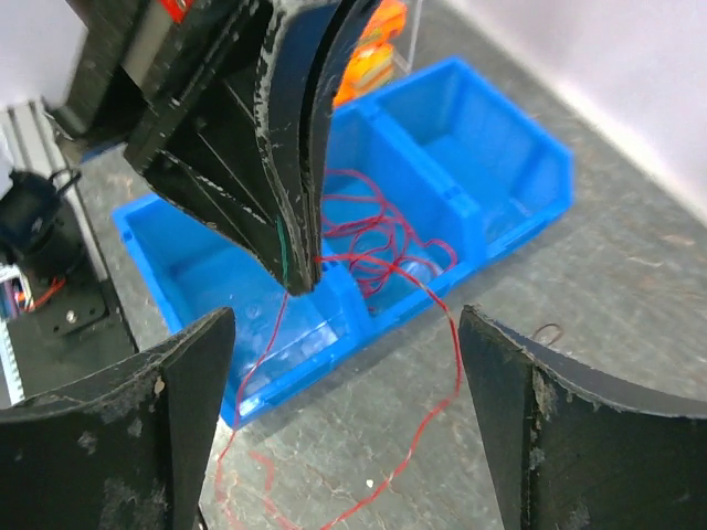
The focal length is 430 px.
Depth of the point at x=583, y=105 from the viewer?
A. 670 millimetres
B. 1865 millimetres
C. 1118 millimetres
A. 670 millimetres
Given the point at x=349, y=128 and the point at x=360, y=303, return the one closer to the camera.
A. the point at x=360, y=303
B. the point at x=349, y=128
A. the point at x=360, y=303
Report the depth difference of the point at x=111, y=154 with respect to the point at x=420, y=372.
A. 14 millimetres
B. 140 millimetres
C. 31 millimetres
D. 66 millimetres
B. 140 millimetres
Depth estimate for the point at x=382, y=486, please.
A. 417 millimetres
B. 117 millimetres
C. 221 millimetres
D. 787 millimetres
A. 417 millimetres
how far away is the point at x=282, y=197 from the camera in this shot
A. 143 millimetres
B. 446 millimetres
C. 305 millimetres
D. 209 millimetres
A. 143 millimetres
